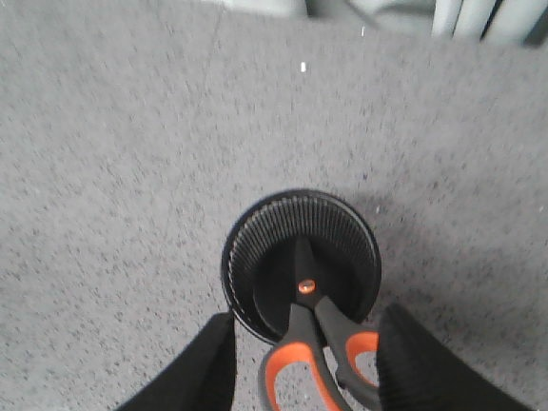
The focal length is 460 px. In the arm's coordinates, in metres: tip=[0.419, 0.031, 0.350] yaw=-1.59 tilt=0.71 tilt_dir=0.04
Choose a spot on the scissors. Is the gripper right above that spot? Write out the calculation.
Scissors: at (349, 340)
Spot straight below the gripper: (321, 364)
Gap right in the picture ≈ 0.014 m
Gap up in the picture ≈ 0.011 m
Picture right, in the arm's axes = (cos(yaw), sin(yaw)) = (cos(-1.59), sin(-1.59)) = (-0.019, -1.000)
Picture up, in the arm's axes = (-sin(yaw), cos(yaw)) = (1.000, -0.019)
Move = gap right × picture right + gap up × picture up = 0.014 × (-0.019, -1.000) + 0.011 × (1.000, -0.019) = (0.011, -0.014) m
New position = tip + move = (0.419, 0.031) + (0.011, -0.014) = (0.430, 0.017) m
Distance to move = √(0.011² + (-0.014)²) = 0.018 m
Lined up (within 0.02 m)? 0.018 < 0.02, so yes
